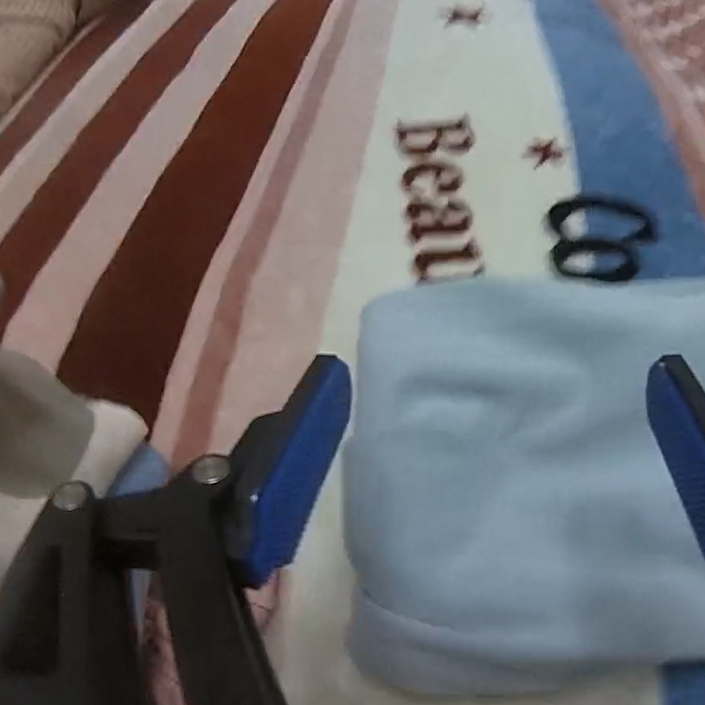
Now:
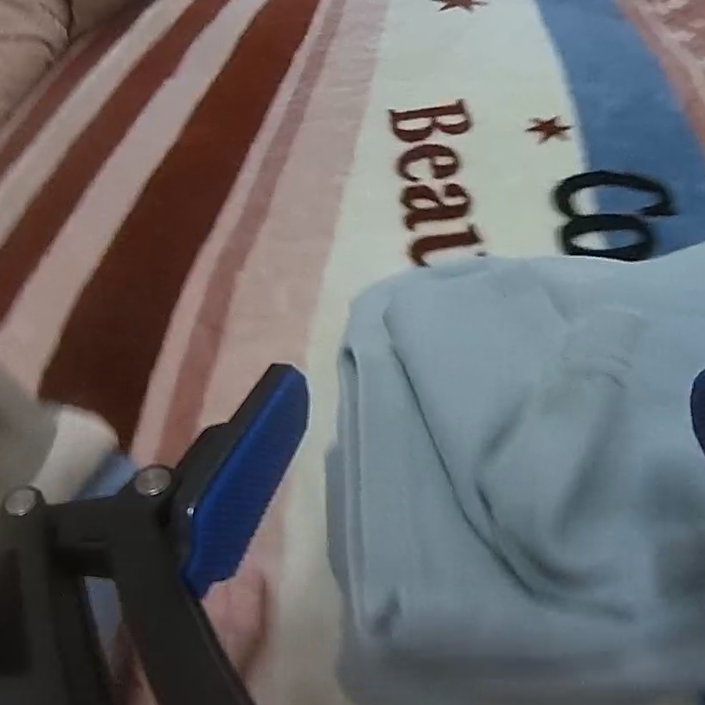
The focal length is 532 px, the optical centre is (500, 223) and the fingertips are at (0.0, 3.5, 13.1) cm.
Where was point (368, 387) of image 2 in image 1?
[380, 392]
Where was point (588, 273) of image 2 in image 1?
[578, 294]
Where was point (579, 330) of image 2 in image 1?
[571, 347]
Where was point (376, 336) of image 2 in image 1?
[387, 342]
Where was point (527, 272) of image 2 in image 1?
[524, 289]
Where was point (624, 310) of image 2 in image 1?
[611, 329]
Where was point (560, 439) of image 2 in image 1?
[551, 442]
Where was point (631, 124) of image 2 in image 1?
[622, 151]
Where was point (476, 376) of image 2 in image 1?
[479, 387]
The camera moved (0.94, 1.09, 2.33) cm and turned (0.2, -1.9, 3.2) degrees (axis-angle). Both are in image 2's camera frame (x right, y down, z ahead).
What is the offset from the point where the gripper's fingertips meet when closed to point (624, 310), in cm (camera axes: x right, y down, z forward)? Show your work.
Match in image 1: (611, 329)
Lens distortion: too large to triangulate
Depth by eye ≈ 18.0 cm
Right of the camera = (x − centre x) × depth ÷ focal length = (624 − 500) × 18.0 ÷ 532 = 4.2 cm
Down from the camera = (y − centre y) × depth ÷ focal length = (310 − 223) × 18.0 ÷ 532 = 2.9 cm
Offset = (right, down, depth) − fingertips = (4.2, 2.9, 18.0) − (0.0, 3.5, 13.1) = (4.2, -0.6, 4.9) cm
Is that point where the fingertips would close? no
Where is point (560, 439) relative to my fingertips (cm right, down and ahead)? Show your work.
Match in image 1: (551, 442)
Lens distortion: too large to triangulate
Depth by eye ≈ 14.0 cm
Right of the camera ≈ 1.7 cm
Down from the camera ≈ 6.1 cm
Offset = (right, down, depth) − fingertips = (1.7, 6.1, 14.0) − (0.0, 3.5, 13.1) = (1.7, 2.6, 0.9) cm
Is that point where the fingertips would close? no
